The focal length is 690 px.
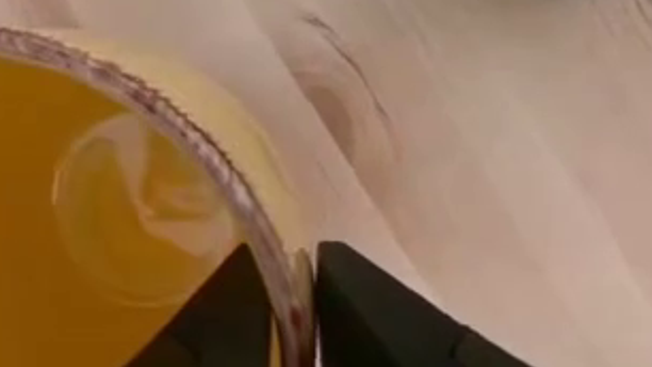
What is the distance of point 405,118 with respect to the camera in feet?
0.60

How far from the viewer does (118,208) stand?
0.511ft

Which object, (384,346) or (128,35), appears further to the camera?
(128,35)

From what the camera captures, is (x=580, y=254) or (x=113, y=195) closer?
(x=113, y=195)

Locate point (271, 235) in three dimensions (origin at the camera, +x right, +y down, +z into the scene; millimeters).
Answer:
(-6, 6, 80)

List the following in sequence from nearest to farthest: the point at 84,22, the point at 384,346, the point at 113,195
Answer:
the point at 384,346 < the point at 113,195 < the point at 84,22

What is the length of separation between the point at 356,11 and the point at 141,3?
0.188 ft

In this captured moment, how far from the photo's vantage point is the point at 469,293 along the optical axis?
18.7 centimetres

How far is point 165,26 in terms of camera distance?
0.18 m

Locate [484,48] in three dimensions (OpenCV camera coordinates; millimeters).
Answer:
(40, -35, 183)

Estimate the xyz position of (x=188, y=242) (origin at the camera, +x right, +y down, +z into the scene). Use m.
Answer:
(-0.032, 0.014, 0.160)

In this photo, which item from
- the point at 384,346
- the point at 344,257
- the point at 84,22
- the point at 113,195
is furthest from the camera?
the point at 84,22

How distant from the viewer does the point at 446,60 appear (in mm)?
183

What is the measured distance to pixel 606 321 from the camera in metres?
0.19

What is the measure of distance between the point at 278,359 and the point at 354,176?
10.6 centimetres

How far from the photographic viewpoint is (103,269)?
15.6 cm

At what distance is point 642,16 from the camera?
0.599 ft

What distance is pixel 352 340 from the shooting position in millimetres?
86

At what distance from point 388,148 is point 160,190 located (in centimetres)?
6.1

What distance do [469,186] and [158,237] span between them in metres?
0.08

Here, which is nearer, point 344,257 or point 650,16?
point 344,257

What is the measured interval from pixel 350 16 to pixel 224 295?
0.11 meters
